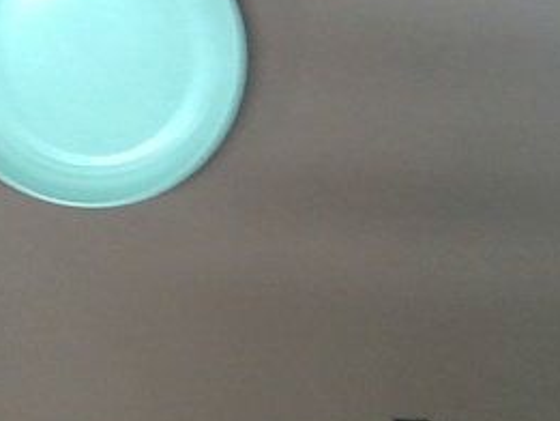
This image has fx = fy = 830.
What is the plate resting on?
A plain brownish-grey surface.
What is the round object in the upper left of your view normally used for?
It is normally used for holding or serving food.
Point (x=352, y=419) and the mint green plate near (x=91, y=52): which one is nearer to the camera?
The mint green plate near (x=91, y=52).
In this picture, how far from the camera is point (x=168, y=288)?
60.1 cm.
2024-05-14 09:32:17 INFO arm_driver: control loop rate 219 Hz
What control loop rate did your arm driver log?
219 Hz
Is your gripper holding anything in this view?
No, nothing held is visible.
